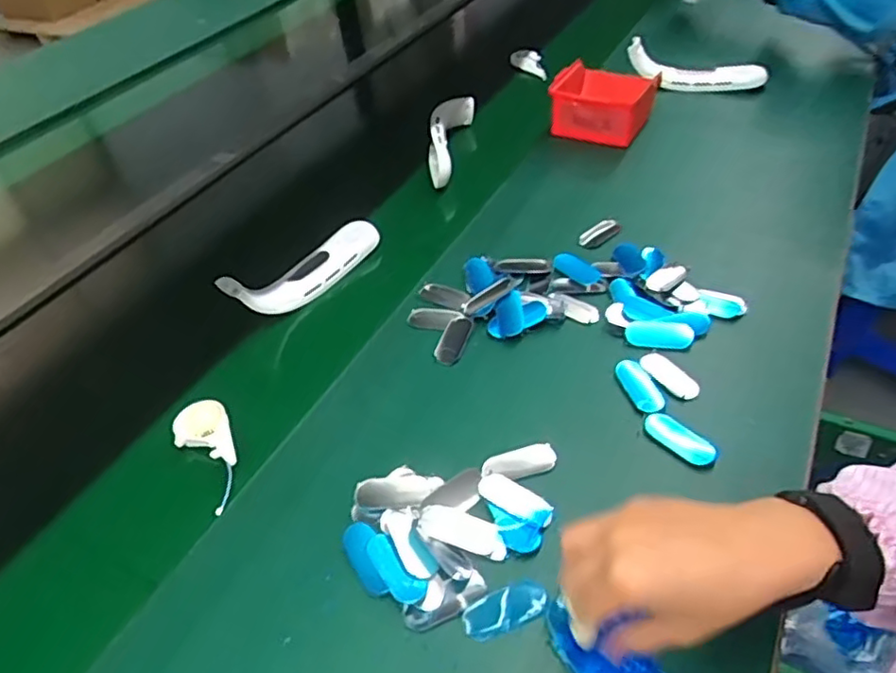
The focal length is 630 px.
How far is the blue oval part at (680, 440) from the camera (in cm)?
49.7
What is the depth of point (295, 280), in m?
0.664
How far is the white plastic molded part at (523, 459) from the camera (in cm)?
49.5
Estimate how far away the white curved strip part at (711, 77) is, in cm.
93.3
